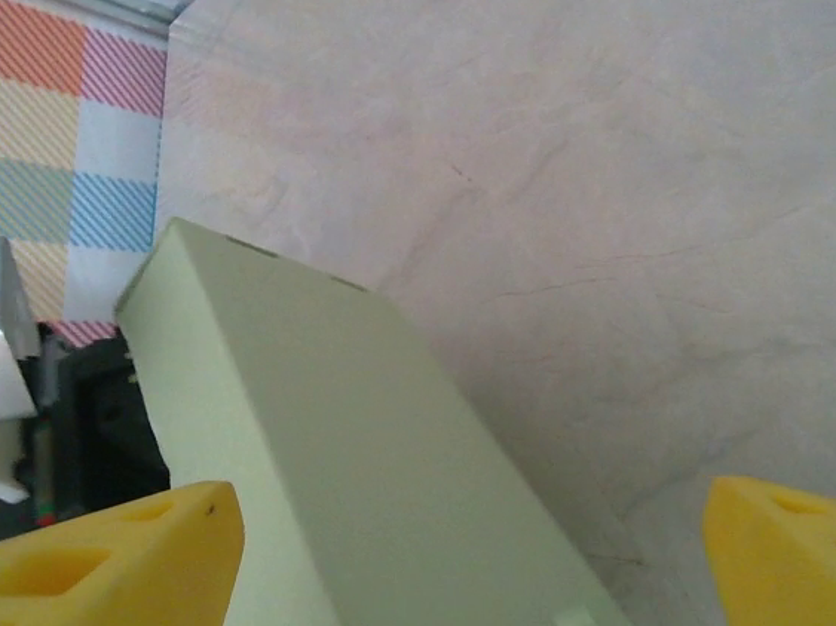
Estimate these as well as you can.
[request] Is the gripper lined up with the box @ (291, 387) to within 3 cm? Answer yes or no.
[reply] no
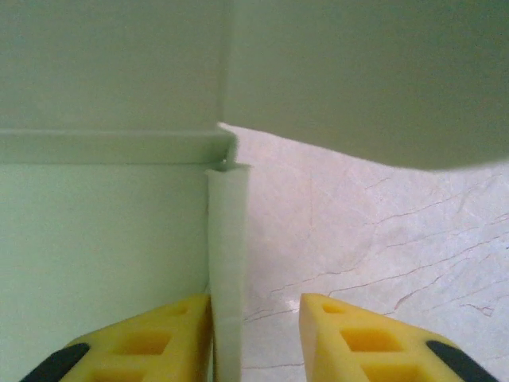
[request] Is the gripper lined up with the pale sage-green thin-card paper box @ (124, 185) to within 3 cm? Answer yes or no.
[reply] no
